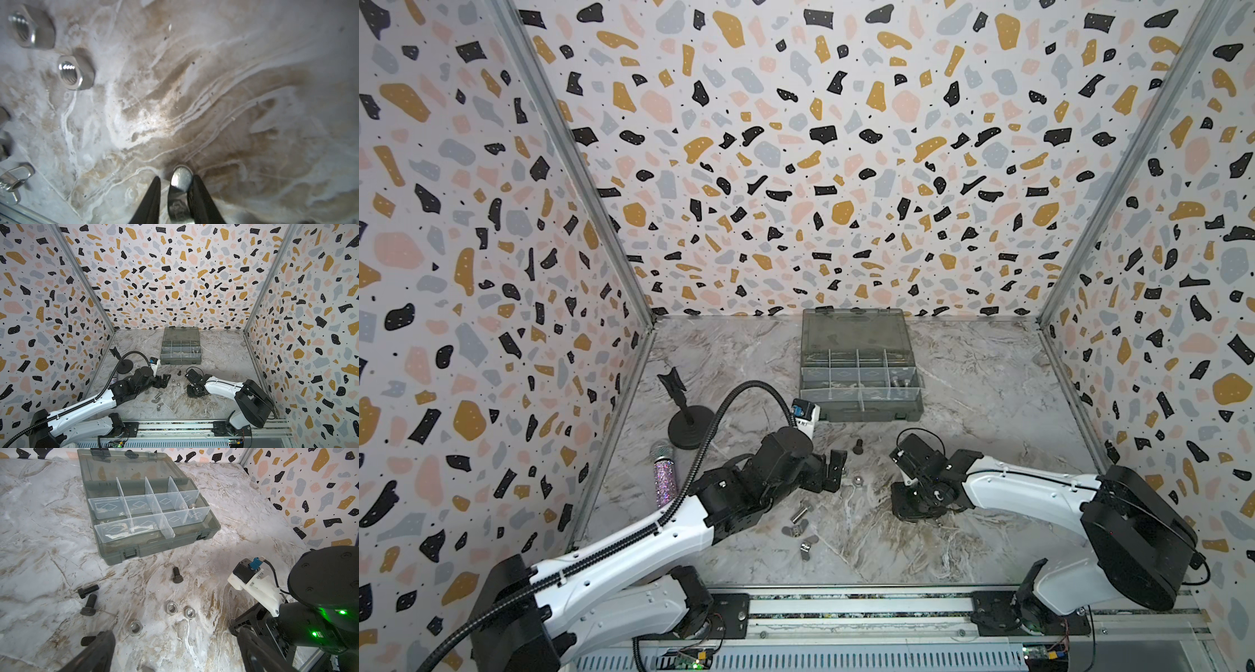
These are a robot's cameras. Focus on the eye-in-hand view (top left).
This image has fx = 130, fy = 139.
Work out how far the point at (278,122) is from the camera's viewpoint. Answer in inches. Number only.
2.8
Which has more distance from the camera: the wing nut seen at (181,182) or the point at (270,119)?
wing nut seen at (181,182)
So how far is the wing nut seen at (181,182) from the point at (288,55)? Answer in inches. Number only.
3.8
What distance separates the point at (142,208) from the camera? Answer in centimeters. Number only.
6.5
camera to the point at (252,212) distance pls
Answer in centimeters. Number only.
9.2
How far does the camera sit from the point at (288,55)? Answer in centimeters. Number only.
6.2
